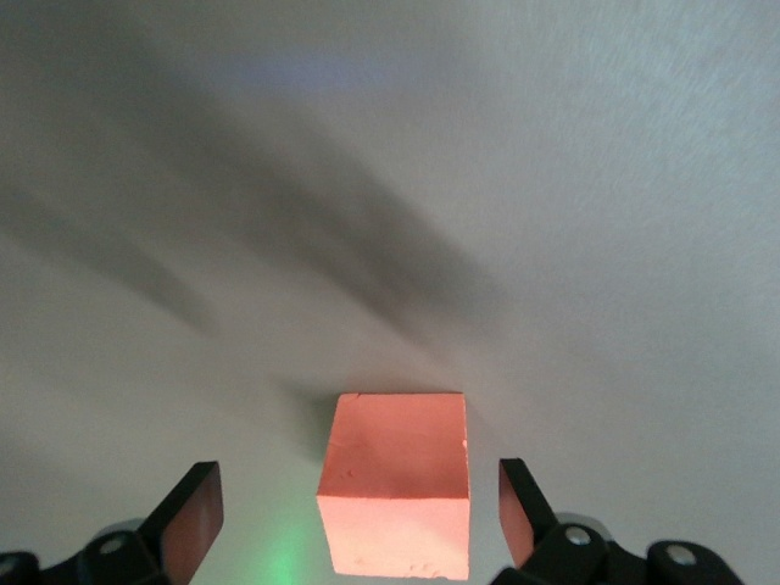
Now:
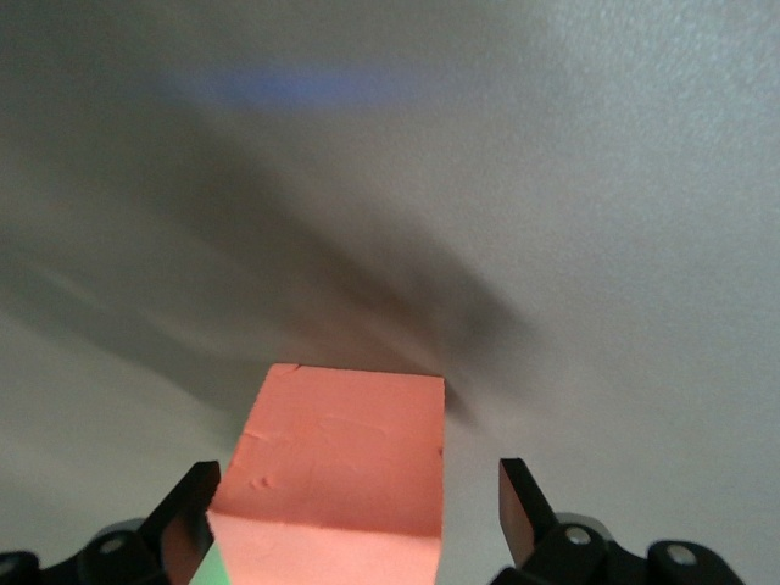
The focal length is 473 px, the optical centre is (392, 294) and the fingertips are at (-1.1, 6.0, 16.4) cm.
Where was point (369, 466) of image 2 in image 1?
[417, 458]
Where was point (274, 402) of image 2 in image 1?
[346, 421]
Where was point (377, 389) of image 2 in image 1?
[420, 405]
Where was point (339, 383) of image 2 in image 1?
[390, 404]
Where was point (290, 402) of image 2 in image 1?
[357, 420]
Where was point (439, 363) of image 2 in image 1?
[459, 381]
